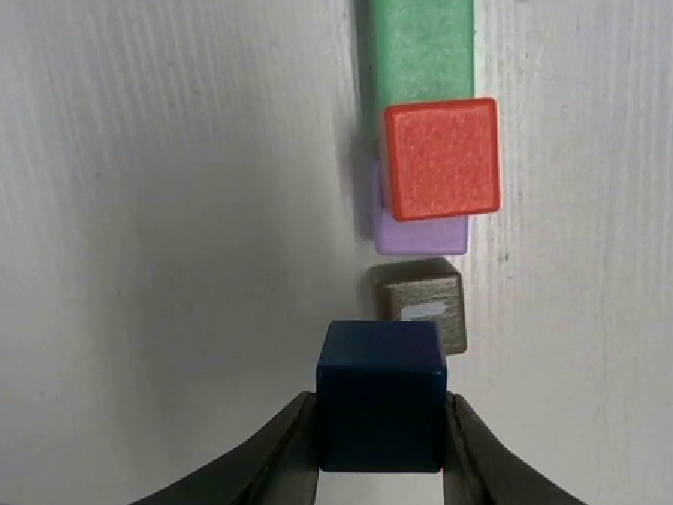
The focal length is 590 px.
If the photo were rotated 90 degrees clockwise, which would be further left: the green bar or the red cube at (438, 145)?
The red cube.

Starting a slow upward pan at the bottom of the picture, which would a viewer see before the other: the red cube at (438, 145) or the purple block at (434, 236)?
The purple block.

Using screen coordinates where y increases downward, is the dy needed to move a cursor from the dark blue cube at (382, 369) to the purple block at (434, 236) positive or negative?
Negative.

